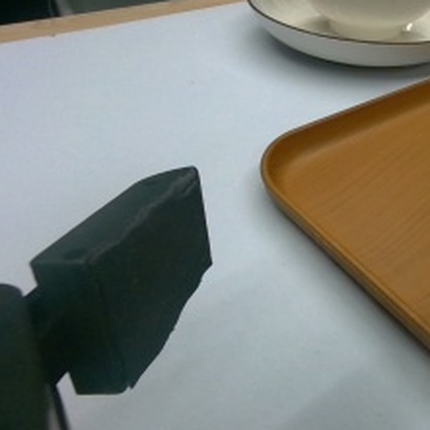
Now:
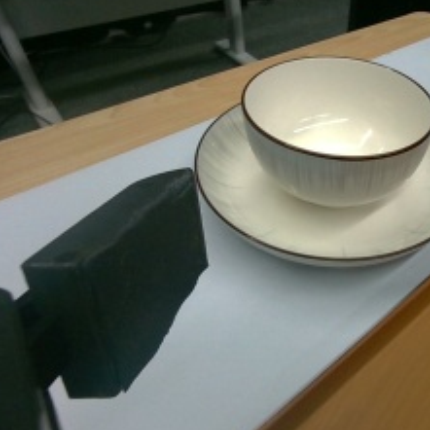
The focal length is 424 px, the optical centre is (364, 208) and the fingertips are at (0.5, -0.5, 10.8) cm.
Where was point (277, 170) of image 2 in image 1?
out of view
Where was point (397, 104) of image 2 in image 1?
out of view
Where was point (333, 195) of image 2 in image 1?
[365, 2]
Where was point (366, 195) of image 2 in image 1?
[393, 4]
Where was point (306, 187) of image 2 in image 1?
out of view
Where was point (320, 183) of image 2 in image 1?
out of view
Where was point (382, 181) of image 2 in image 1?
out of view
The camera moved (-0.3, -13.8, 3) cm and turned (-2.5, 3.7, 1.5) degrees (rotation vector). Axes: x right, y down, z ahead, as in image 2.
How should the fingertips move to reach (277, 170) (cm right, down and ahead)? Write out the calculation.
In image 1: out of view, so can't triangulate
Estimated depth ≈ 23.3 cm
Right of the camera = (x - centre x) × depth / focal length = (277 - 364) × 23.3 / 424 = -4.8 cm
Down from the camera = (y - centre y) × depth / focal length = (170 - 208) × 23.3 / 424 = -2.1 cm
From the fingertips = (right, down, depth) - fingertips = (-4.8, -2.1, 23.3) - (0.5, -0.5, 10.8) = (-5.3, -1.6, 12.5) cm
Is that point where the fingertips would close? no
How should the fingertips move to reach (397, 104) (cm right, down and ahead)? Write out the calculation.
In image 1: out of view, so can't triangulate
Estimated depth ≈ 28.6 cm
Right of the camera = (x - centre x) × depth / focal length = (397 - 364) × 28.6 / 424 = 2.2 cm
Down from the camera = (y - centre y) × depth / focal length = (104 - 208) × 28.6 / 424 = -7.0 cm
From the fingertips = (right, down, depth) - fingertips = (2.2, -7.0, 28.6) - (0.5, -0.5, 10.8) = (1.7, -6.5, 17.8) cm
Is that point where the fingertips would close? no
